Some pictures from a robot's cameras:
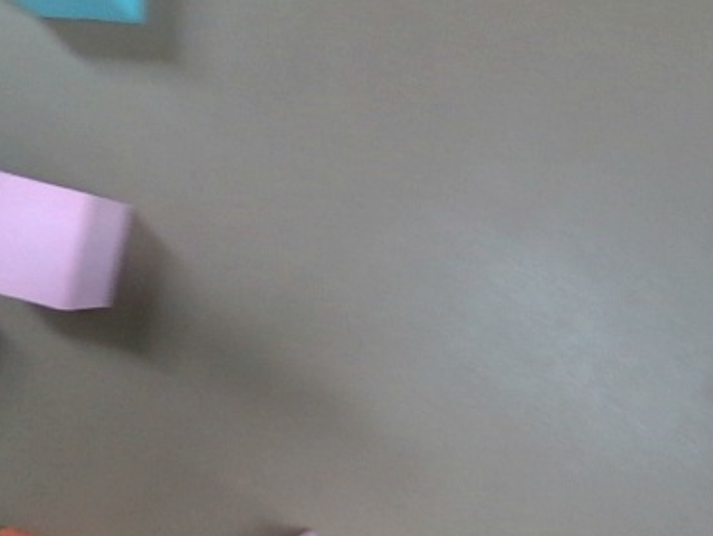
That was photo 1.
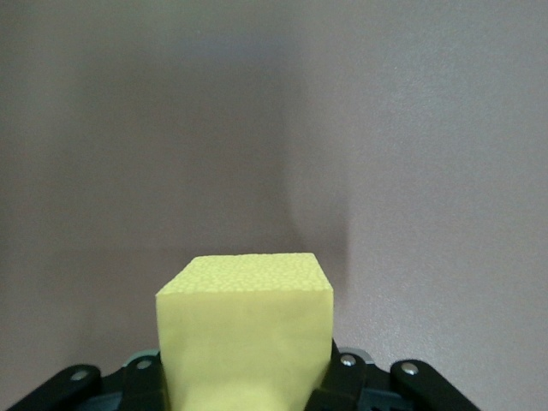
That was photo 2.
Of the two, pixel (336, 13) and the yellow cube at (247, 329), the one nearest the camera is the yellow cube at (247, 329).
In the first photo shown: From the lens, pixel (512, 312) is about 45 centimetres away.
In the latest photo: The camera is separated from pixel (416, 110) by 18 centimetres.
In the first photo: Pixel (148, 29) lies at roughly 47 centimetres from the camera.
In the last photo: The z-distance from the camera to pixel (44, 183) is 20 centimetres.
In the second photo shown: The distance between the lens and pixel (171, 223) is 19 centimetres.
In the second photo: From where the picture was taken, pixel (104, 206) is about 20 centimetres away.
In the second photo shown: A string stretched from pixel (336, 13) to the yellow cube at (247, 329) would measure 18 centimetres.
